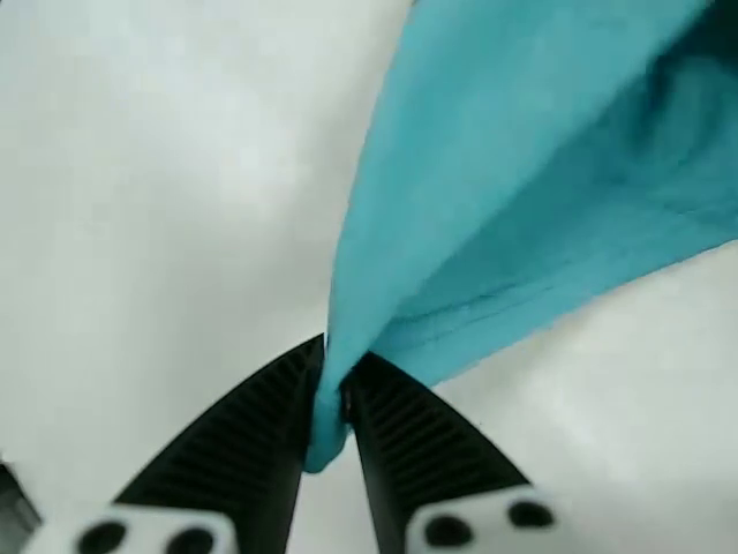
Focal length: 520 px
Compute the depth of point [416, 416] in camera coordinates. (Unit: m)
0.107 m
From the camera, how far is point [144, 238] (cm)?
34.1 cm
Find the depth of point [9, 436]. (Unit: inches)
17.4 in
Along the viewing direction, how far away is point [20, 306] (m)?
0.399 m
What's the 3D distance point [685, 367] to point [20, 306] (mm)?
443 mm
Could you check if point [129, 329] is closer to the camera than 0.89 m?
yes
